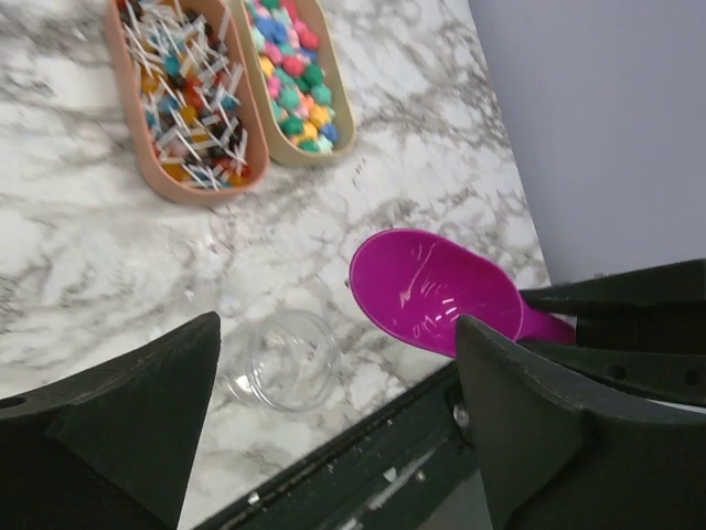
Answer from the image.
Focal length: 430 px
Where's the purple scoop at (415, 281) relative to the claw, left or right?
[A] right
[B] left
[A] right
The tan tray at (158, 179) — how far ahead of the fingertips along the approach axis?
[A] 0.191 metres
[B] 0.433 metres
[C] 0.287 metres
[A] 0.191 metres
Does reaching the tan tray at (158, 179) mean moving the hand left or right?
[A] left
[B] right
[A] left
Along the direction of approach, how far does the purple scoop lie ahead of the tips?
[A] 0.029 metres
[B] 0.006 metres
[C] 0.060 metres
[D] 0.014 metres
[C] 0.060 metres
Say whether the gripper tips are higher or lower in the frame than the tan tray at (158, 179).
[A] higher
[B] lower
[B] lower
